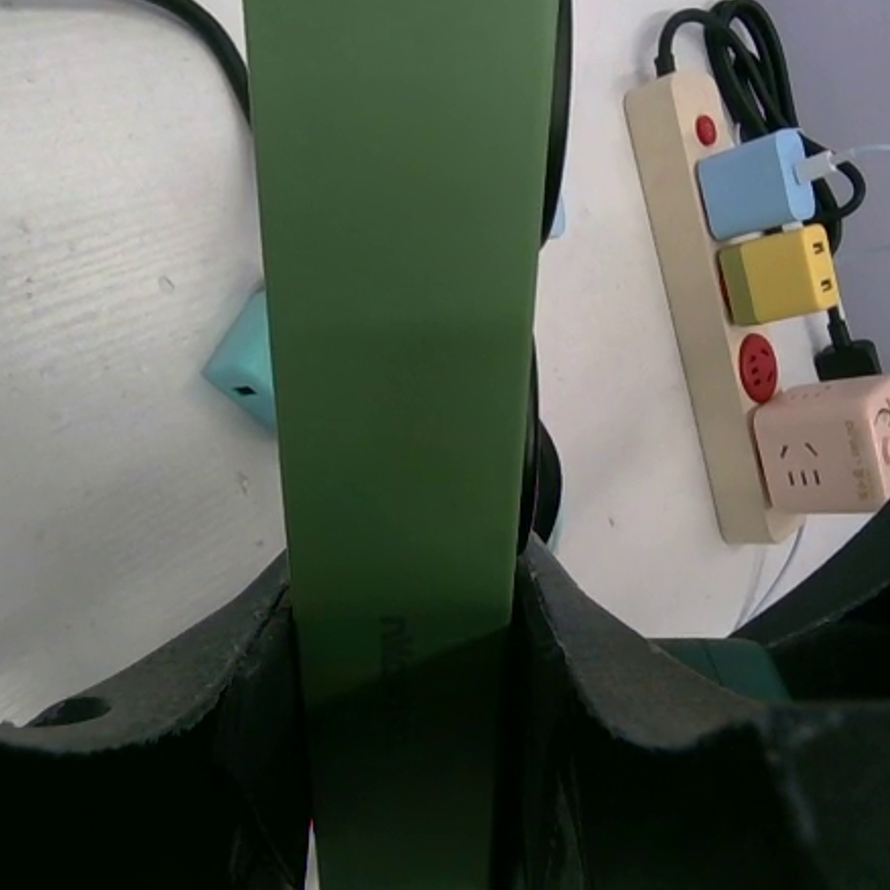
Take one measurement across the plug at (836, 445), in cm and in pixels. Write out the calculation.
Physical size ≈ 6.4 cm
Opposite edges: (826, 382), (847, 510)
Apparent size = √((847 − 826)² + (510 − 382)²) = 130 px
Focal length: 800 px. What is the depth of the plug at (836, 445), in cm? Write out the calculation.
Depth = focal length × physical size / apparent size = 800 × 6.4 / 130 = 39.4 cm
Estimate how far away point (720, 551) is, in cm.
43.1
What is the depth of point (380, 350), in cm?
8.8
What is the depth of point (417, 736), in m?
0.11
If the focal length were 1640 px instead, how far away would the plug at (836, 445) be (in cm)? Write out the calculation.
Depth = focal length × physical size / apparent size = 1640 × 6.4 / 130 = 80.7 cm
